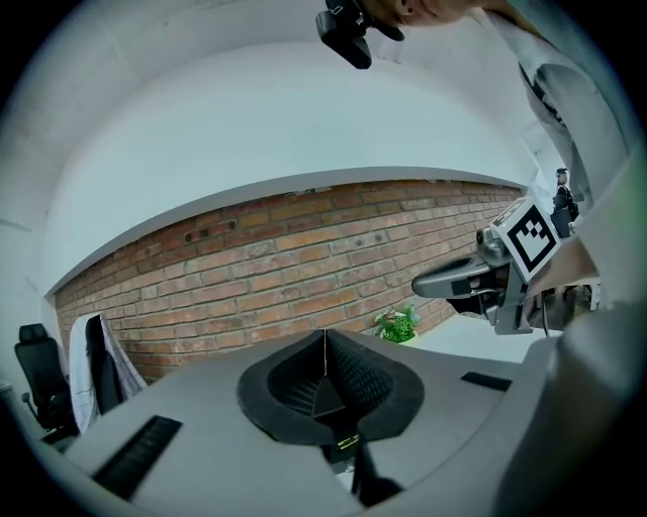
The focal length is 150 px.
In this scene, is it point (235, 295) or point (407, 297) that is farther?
point (407, 297)

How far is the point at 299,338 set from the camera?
9.4cm

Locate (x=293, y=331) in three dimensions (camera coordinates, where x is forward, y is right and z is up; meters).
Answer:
(0.501, -0.103, -0.263)

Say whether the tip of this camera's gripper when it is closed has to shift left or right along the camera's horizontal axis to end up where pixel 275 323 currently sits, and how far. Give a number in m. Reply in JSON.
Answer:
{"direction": "left", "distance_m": 0.175}

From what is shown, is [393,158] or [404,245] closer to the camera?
[393,158]

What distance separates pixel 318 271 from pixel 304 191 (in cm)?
31.9

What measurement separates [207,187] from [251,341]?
53.8 centimetres

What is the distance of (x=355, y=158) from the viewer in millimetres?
459

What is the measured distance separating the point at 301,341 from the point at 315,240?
480mm

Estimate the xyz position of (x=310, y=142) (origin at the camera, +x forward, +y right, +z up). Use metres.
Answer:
(0.445, -0.041, 0.388)

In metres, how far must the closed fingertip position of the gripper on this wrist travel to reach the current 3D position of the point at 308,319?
0.441

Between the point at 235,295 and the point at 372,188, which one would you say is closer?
the point at 235,295

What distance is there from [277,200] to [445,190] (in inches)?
35.42

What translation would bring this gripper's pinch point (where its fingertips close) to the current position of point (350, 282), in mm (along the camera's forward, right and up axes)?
(442, 92, -38)

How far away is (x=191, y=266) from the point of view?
18.87 inches

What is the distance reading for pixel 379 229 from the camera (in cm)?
59.7

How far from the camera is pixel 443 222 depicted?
0.657m

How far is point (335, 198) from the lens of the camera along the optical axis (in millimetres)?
589

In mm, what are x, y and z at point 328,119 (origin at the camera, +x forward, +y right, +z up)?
(469, 19, 532)

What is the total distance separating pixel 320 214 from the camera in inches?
22.52

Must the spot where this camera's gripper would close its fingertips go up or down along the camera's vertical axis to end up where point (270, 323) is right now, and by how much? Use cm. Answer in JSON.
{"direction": "down", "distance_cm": 18.0}

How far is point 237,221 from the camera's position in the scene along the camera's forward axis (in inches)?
20.67

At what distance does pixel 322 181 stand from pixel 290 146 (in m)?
0.160

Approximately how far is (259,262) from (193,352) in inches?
18.34

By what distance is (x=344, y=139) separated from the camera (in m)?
0.464
